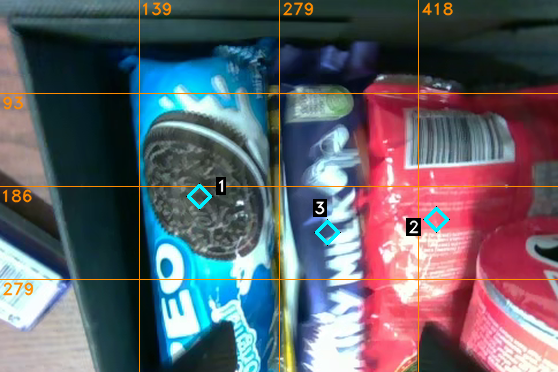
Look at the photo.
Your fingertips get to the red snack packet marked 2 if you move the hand 4.3 centimetres right, 0.7 centimetres up and 5.2 centimetres forward.
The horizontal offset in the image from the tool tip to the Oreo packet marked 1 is 3.8 centimetres left.
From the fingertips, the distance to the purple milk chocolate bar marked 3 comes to 4.4 centimetres.
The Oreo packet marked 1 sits 11.7 centimetres from the camera.
